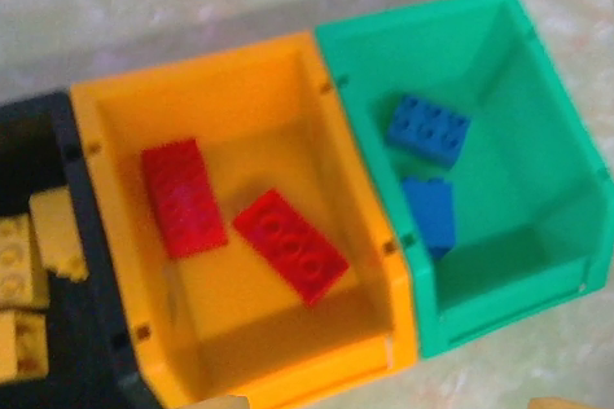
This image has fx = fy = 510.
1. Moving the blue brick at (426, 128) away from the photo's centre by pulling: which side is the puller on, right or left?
Right.
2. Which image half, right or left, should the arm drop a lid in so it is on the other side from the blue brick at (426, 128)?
Left.
